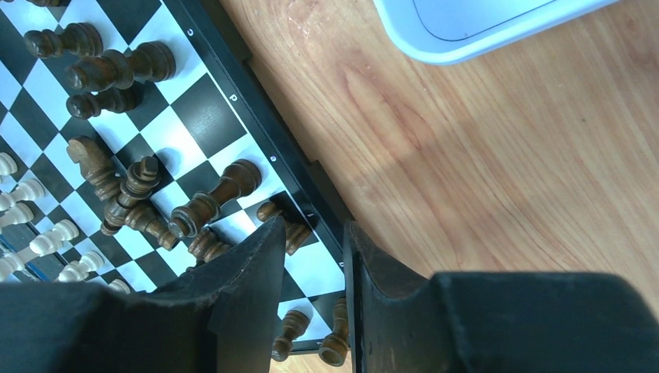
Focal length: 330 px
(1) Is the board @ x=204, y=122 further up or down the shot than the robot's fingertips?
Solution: The board @ x=204, y=122 is further up in the shot.
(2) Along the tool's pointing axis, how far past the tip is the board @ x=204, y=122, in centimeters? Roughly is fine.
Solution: Something like 4 cm.
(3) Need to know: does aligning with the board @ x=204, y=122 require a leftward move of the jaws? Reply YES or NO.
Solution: YES
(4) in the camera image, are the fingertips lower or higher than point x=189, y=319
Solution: The fingertips are higher in the camera image.
